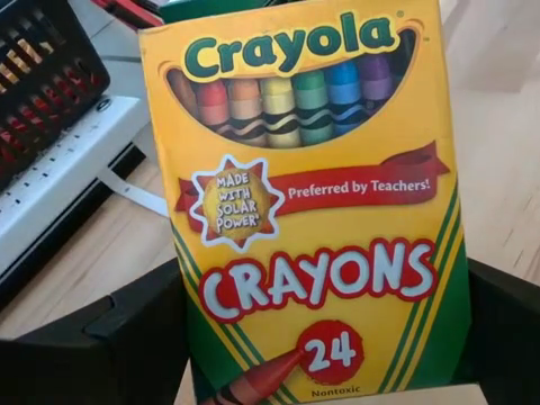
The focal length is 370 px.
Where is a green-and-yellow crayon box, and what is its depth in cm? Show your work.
Position in the image: (299, 86)
Endpoints: (171, 218), (456, 183)
Apparent size = sqrt((456 - 171)^2 + (218 - 183)^2) = 287 px
Physical size: about 6.4 cm
Distance from the camera = focal length * physical size / apparent size = 370 * 6.4 / 287 = 8.3 cm
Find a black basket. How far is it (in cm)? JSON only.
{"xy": [19, 79], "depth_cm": 16.1}
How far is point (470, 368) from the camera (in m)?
0.085
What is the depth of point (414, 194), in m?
0.080
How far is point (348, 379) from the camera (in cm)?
8.2
